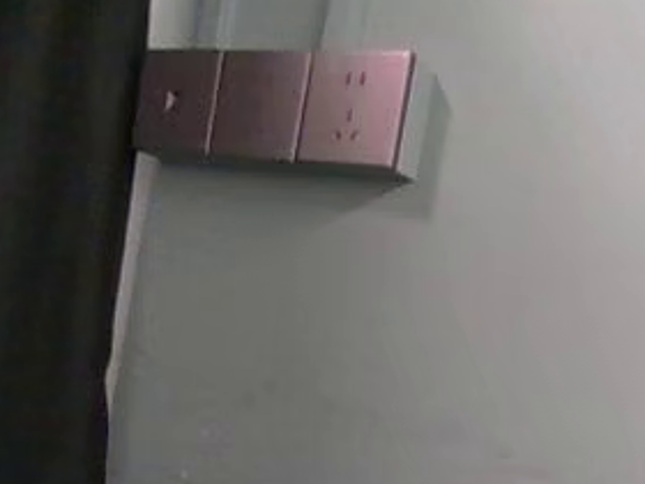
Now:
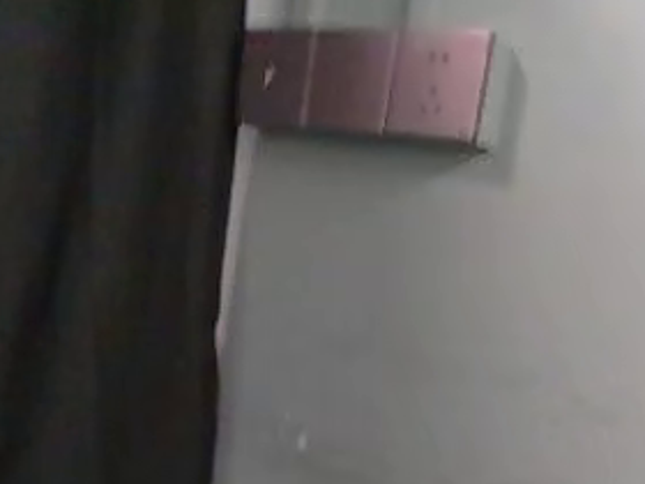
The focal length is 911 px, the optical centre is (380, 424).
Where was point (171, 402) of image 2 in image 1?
[52, 454]
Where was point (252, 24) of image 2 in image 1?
[154, 44]
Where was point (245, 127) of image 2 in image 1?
[143, 156]
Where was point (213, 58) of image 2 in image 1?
[109, 78]
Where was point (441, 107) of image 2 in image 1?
[357, 132]
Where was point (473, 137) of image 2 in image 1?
[392, 164]
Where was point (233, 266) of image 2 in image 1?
[128, 305]
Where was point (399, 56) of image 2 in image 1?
[313, 76]
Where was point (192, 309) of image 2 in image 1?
[79, 352]
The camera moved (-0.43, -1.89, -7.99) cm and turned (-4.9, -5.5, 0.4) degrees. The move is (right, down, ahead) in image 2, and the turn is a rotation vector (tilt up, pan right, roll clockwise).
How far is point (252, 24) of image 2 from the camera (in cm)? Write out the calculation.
Match in image 1: (154, 44)
Lens distortion: small
Corrected for the turn = (154, 44) rotated by (4.9, 5.5, -0.4) degrees = (235, -41)
Shift in y = -41 - 24 = -65 px
Pixels from centre = -41 - 424 = -465 px
Depth = (focal length * move down - pixels from centre * move ahead) / shift = (911 * (-1.89) - (-465) * (-7.99)) / (-65) = (-1721.79 - 3715.35) / (-65) = -5437.14 / (-65) = 83.6 cm
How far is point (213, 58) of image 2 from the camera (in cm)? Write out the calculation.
Match in image 1: (109, 78)
Lens distortion: small
Corrected for the turn = (109, 78) rotated by (4.9, 5.5, -0.4) degrees = (191, -3)
Shift in y = -3 - 58 = -61 px
Pixels from centre = -3 - 424 = -427 px
Depth = (focal length * move down - pixels from centre * move ahead) / shift = (911 * (-1.89) - (-427) * (-7.99)) / (-61) = (-1721.79 - 3411.73) / (-61) = -5133.52 / (-61) = 84.2 cm
